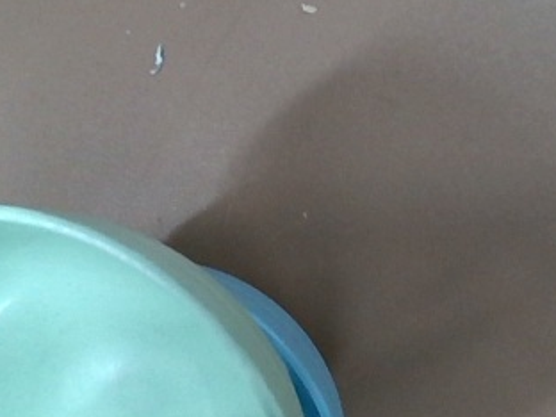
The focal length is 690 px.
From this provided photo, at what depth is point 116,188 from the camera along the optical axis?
0.852ft

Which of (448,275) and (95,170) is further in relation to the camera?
(95,170)

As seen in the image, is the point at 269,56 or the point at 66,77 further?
the point at 66,77

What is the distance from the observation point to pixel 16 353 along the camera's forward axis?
0.204 m

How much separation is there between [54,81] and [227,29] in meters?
0.069

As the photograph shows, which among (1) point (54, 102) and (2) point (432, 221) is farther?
(1) point (54, 102)

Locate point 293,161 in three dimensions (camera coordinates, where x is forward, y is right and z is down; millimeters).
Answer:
(236, 6, -16)

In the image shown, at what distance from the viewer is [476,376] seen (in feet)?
0.755

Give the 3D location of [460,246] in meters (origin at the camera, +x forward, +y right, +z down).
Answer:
(0.223, 0.061, 0.013)

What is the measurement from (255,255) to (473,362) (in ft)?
0.277

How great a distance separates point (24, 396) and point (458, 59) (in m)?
0.165

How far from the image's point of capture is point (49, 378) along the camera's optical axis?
0.207 metres

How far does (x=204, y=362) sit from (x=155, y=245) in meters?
0.046

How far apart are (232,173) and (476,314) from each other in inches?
3.81

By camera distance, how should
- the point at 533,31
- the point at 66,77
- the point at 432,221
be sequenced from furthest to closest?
the point at 66,77, the point at 432,221, the point at 533,31

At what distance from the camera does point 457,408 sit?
234 mm

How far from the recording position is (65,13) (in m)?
0.253

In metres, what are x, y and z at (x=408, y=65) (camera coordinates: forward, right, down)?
(0.218, 0.042, -0.046)

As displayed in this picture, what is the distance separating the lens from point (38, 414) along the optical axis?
20.9 centimetres

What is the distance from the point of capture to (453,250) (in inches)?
8.84

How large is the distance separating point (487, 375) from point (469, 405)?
0.043ft

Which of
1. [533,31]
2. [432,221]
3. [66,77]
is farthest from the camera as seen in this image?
[66,77]

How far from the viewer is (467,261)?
224 mm
